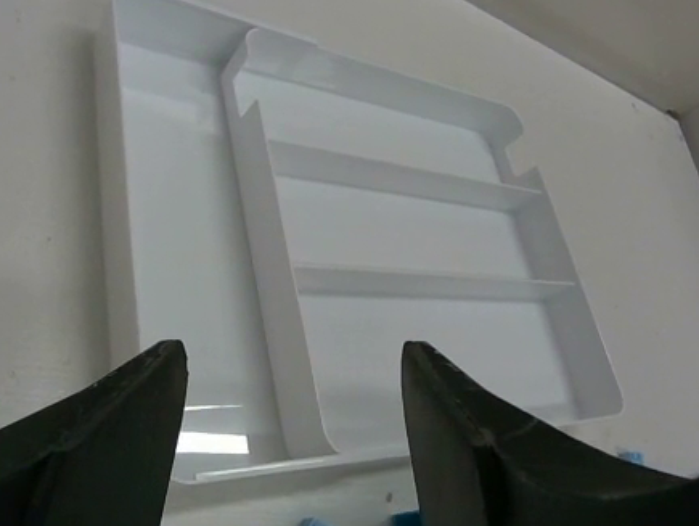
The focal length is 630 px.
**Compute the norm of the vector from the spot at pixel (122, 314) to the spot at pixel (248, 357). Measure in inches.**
3

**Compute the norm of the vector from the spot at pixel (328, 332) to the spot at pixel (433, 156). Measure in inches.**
8

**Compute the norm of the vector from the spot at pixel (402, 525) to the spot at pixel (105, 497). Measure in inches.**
11

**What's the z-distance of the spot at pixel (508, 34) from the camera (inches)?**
27

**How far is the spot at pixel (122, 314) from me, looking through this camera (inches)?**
11

